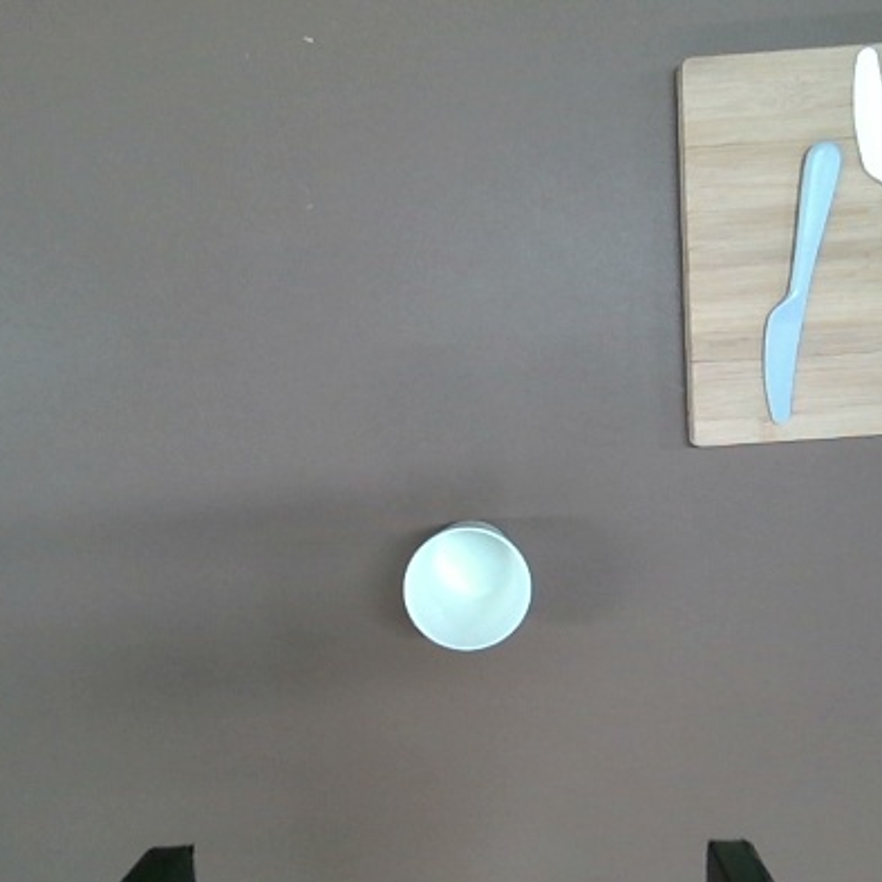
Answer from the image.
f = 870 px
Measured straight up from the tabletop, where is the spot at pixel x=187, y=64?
approximately 0 millimeters
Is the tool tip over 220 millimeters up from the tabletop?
yes
